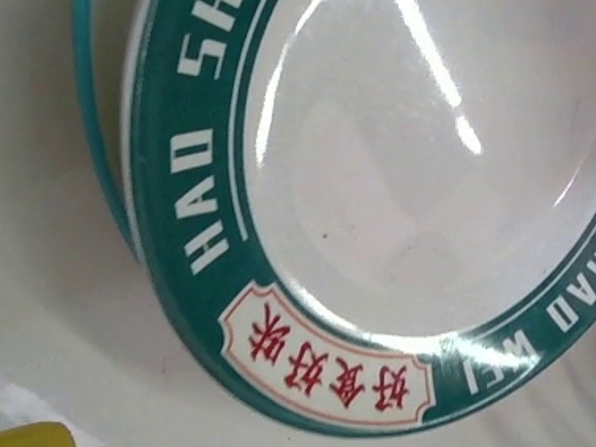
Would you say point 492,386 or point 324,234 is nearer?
point 324,234

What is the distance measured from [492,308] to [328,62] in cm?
9.7

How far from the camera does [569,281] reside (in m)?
0.20

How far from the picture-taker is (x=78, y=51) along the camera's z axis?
0.449 ft

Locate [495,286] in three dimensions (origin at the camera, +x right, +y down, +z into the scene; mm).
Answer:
(63, 20, 194)

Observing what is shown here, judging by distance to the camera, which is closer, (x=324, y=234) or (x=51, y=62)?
(x=51, y=62)

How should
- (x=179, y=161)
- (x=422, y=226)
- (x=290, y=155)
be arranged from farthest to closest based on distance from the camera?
(x=422, y=226) → (x=290, y=155) → (x=179, y=161)

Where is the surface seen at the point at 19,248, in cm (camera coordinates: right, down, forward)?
(-6.2, 0.6, 14.7)

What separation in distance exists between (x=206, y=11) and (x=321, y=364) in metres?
0.09

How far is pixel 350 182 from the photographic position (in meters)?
0.16

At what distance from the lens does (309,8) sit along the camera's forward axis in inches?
5.55

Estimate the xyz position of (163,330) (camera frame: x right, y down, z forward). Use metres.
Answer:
(-0.035, 0.029, 0.171)

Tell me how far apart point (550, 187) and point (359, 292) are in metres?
0.07

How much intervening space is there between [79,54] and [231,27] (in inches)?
1.39

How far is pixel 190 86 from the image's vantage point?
0.401 feet

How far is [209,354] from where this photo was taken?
14.1 centimetres

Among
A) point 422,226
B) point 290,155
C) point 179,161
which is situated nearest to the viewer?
point 179,161

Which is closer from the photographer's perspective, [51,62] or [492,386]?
[51,62]

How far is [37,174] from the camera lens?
0.469ft

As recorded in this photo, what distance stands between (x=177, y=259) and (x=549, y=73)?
0.12m

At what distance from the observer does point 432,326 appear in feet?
0.61

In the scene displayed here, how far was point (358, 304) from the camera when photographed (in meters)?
0.17

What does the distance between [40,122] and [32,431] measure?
0.237 ft
